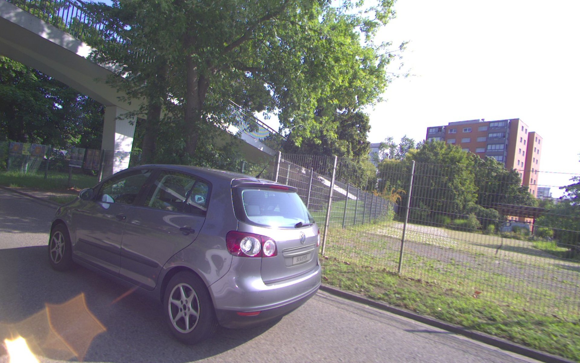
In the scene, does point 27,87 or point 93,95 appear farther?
point 27,87

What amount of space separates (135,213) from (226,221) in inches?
41.1

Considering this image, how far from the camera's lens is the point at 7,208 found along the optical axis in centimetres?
799

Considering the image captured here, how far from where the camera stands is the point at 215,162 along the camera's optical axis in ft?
26.7

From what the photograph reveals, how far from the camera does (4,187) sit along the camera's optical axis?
11842 mm

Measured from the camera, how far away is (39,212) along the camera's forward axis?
25.8ft

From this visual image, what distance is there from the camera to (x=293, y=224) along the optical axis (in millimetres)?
2863

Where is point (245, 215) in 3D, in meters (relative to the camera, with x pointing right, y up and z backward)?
(-0.39, -0.21, -2.51)

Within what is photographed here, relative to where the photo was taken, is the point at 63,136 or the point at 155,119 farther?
the point at 63,136

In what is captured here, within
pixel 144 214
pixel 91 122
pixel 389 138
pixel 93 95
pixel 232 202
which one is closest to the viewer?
pixel 144 214

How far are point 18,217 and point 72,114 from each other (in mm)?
19937

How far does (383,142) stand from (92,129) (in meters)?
66.8

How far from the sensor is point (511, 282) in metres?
7.22

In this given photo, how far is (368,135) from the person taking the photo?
21975mm

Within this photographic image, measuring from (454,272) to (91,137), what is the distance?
28356 mm

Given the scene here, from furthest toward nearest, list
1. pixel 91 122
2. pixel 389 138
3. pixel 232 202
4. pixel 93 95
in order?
pixel 389 138 → pixel 91 122 → pixel 93 95 → pixel 232 202

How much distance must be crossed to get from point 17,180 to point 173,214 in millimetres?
15521

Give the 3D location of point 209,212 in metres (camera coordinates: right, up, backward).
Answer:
(-0.91, -0.24, -3.32)

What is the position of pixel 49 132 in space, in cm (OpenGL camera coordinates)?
(-1785, 407, -2198)

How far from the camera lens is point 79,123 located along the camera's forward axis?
25659mm

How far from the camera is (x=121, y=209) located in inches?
132

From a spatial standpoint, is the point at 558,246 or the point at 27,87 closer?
the point at 27,87

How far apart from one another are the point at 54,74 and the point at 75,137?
18466 mm
